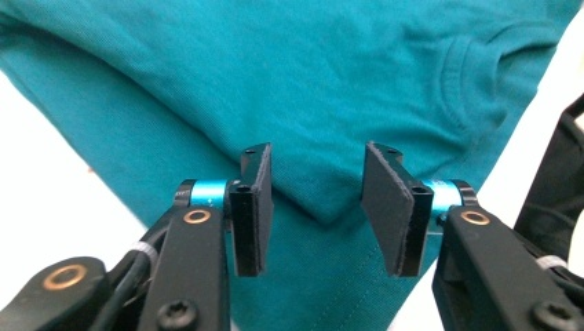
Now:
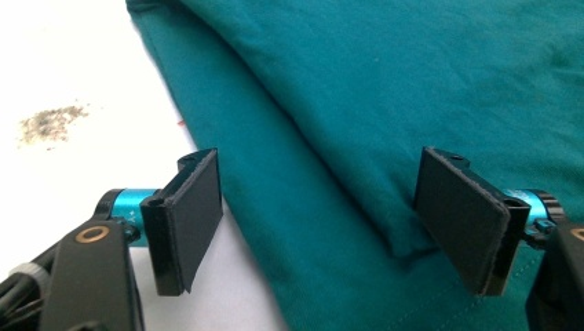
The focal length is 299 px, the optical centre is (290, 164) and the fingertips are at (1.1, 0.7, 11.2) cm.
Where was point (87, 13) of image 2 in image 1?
out of view
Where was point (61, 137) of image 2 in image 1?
out of view
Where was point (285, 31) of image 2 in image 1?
[173, 47]
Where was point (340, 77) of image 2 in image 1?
[237, 88]
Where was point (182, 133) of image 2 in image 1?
[96, 180]
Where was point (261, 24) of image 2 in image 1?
[146, 44]
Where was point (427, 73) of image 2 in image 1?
[309, 70]
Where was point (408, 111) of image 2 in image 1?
[300, 109]
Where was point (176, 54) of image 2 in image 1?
[59, 94]
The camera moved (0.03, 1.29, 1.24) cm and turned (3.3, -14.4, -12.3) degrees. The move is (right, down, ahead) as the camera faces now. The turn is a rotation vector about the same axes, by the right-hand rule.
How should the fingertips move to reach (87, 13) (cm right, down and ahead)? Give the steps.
Match in image 1: out of view, so can't triangulate
Estimated depth ≈ 17.0 cm
Right of the camera ≈ -11.7 cm
Down from the camera ≈ -8.7 cm
From the fingertips = (right, down, depth) - fingertips = (-11.7, -8.7, 17.0) - (1.1, 0.7, 11.2) = (-12.8, -9.4, 5.8) cm
Between the fingers? no
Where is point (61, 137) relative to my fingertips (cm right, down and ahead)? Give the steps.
Match in image 1: out of view, so can't triangulate
Estimated depth ≈ 11.9 cm
Right of the camera = (x - centre x) × depth / focal length = (61 - 290) × 11.9 / 299 = -9.1 cm
Down from the camera = (y - centre y) × depth / focal length = (137 - 164) × 11.9 / 299 = -1.1 cm
From the fingertips = (right, down, depth) - fingertips = (-9.1, -1.1, 11.9) - (1.1, 0.7, 11.2) = (-10.2, -1.8, 0.7) cm
Between the fingers? no
